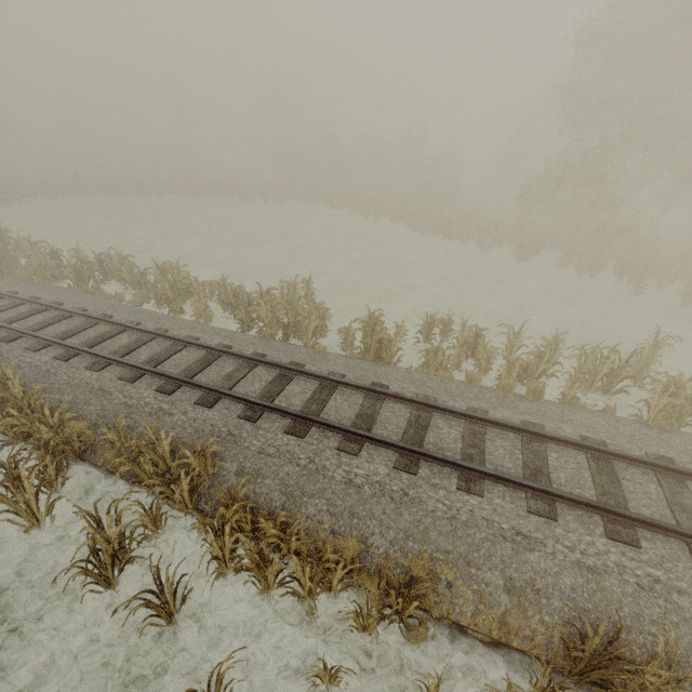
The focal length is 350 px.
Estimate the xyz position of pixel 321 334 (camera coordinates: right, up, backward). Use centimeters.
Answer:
(-88, 41, -1254)

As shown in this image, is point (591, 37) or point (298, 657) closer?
point (298, 657)

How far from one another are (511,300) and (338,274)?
9.11 m

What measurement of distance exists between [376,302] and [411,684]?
13.4m

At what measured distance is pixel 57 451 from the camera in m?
7.11

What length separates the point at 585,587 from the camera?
5.26 meters

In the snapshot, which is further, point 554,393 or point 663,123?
point 663,123

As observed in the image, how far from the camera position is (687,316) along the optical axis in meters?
15.5

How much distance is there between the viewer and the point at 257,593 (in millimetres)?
5906

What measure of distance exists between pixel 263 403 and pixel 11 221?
3287cm

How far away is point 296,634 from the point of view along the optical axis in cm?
543

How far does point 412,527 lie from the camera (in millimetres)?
5992

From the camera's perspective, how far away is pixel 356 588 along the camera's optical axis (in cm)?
570

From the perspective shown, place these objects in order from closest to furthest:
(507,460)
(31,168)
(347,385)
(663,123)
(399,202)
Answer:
(507,460), (347,385), (663,123), (399,202), (31,168)

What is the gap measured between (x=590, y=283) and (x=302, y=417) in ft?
61.0

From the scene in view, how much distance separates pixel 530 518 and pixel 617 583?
1365 millimetres

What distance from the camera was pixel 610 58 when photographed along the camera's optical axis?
18062 millimetres

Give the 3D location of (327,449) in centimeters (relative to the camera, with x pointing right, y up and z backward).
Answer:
(-39, -215, -721)

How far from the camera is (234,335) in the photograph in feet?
37.3

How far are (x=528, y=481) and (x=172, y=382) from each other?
834 centimetres

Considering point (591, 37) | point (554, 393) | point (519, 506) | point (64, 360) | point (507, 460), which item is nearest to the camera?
point (519, 506)

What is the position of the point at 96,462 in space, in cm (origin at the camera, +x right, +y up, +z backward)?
(-541, -252, -751)

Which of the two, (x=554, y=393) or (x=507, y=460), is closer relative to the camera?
(x=507, y=460)
